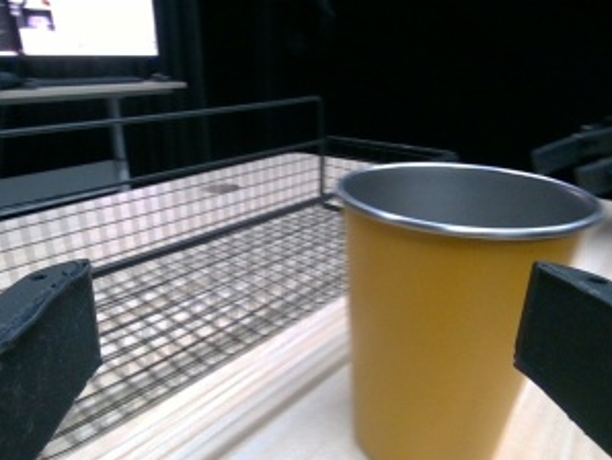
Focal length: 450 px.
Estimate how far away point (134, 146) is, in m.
2.465
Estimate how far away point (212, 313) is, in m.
0.296
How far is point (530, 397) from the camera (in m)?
0.218
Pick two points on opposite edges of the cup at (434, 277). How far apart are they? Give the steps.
Physical span ≈ 12.8 cm
Endpoints: (359, 445), (484, 167)
Span in the image = √((484 - 359)² + (445 - 167)²) = 305 px
